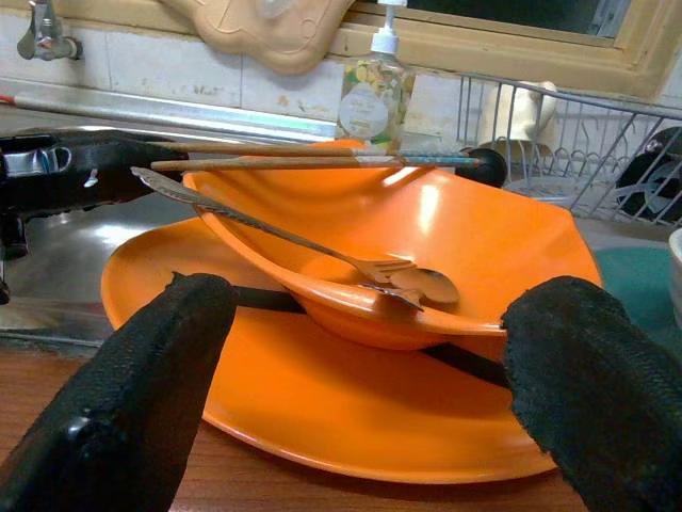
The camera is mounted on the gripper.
1. depth of the orange plate located at (353, 416)
[mm] A rough figure will do.
157 millimetres
2. Estimate how far from the lens pixel (293, 40) is. [mm] A rough figure will do.
565 millimetres
3. Range to pixel (612, 191) (mm)? A rough figure will do.
406 millimetres
4. Let me know the depth of pixel (580, 462). [mm] A rough figure will do.
74 millimetres
5. How far is pixel (503, 267) from me, looking through this camera (mm)? A rough figure will do.
236 millimetres
